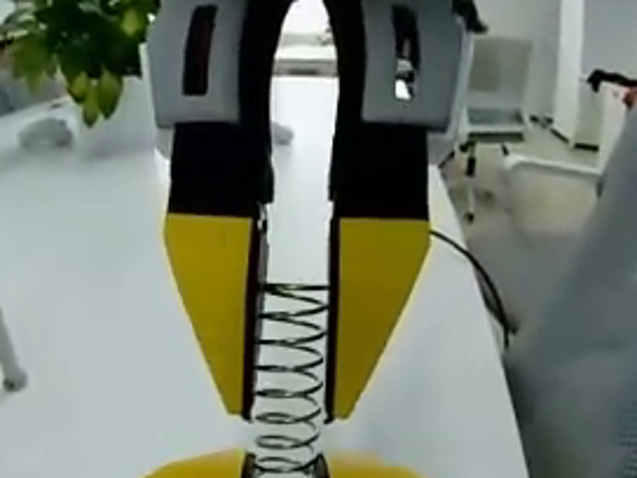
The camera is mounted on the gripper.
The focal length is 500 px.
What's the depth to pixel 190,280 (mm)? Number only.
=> 107
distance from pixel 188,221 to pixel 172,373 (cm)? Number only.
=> 20.3
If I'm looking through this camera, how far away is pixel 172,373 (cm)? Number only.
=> 28.2
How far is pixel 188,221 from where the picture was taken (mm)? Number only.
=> 108
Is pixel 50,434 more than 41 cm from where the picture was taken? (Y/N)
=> N
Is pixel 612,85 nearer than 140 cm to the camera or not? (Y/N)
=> N
